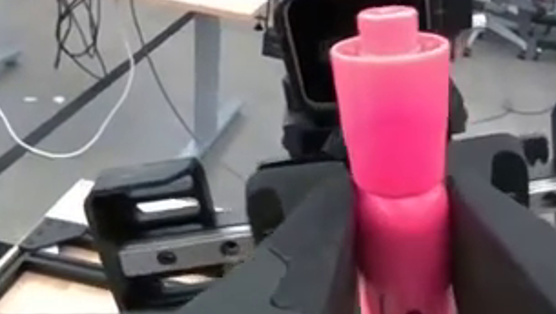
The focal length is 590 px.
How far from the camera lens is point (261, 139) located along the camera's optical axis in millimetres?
2681

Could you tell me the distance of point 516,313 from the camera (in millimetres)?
69

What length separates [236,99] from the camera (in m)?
2.943

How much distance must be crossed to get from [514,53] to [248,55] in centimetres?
173.6

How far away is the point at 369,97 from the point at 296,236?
2.4cm

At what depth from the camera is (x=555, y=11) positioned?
3.752 metres

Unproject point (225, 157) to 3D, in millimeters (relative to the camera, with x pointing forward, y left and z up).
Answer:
(2537, 213, 1)

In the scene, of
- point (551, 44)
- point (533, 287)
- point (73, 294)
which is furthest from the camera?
point (551, 44)

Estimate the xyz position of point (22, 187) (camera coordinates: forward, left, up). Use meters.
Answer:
(2.307, 0.924, -0.103)

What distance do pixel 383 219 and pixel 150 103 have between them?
2.847 meters

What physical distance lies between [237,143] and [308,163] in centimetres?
247.4

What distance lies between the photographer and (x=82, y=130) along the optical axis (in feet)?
8.675

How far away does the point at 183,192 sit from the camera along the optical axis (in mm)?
194

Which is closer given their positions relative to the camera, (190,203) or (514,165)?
(514,165)

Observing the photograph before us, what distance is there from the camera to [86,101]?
2856mm

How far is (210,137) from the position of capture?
255.5 centimetres

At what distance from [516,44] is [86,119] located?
263.5cm

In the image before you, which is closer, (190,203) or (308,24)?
(308,24)

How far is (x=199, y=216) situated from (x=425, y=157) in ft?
0.398

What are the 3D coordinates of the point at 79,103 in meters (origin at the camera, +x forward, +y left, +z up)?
(2.839, 0.905, 0.255)

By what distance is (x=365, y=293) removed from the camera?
104mm

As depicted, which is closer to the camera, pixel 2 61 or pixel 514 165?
pixel 514 165

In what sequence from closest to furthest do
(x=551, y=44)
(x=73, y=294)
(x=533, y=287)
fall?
1. (x=533, y=287)
2. (x=73, y=294)
3. (x=551, y=44)
